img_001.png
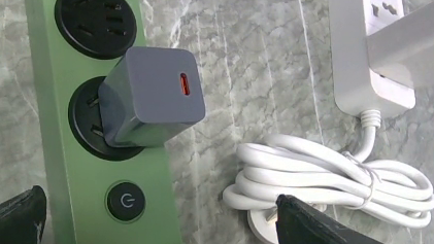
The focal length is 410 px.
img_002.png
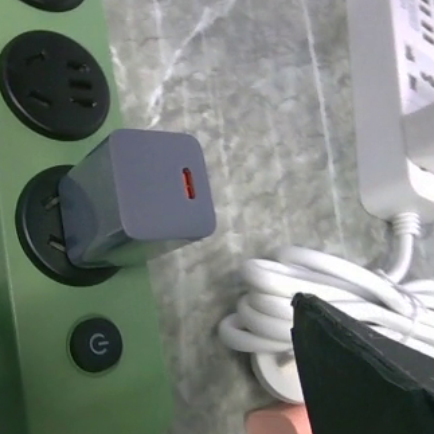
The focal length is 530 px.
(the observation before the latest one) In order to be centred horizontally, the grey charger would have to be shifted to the right.
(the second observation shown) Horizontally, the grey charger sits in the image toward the left.
